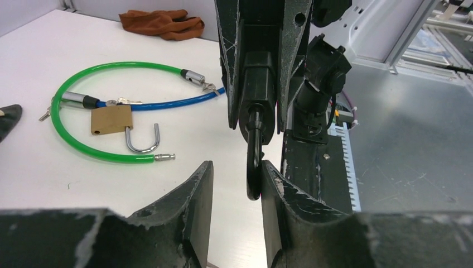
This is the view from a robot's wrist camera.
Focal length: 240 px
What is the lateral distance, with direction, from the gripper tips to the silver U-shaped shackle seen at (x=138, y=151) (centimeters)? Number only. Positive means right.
-16.6
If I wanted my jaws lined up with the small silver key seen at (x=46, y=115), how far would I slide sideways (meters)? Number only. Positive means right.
-0.346
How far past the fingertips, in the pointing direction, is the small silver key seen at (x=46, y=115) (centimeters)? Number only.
22.2
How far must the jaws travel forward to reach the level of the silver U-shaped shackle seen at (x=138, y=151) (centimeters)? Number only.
15.4
